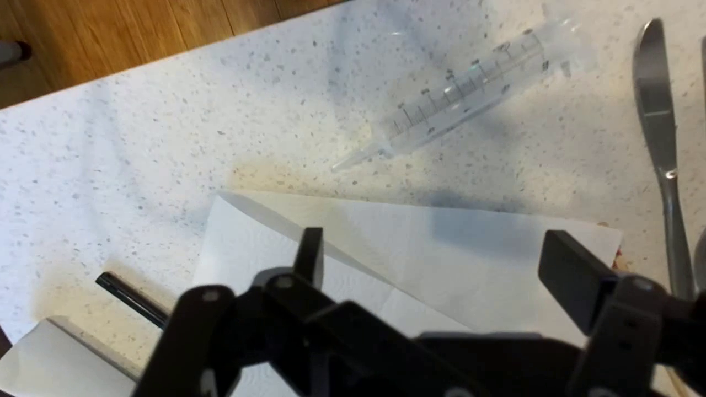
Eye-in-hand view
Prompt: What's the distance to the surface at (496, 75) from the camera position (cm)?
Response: roughly 24.6 centimetres

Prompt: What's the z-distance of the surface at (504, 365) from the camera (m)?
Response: roughly 0.086 metres

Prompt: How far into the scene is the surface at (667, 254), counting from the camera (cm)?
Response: roughly 31.2 centimetres

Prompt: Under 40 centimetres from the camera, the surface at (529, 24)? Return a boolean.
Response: true

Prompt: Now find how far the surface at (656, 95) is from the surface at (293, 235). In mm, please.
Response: roughly 271 millimetres

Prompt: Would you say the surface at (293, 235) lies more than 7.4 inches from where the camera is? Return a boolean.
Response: true

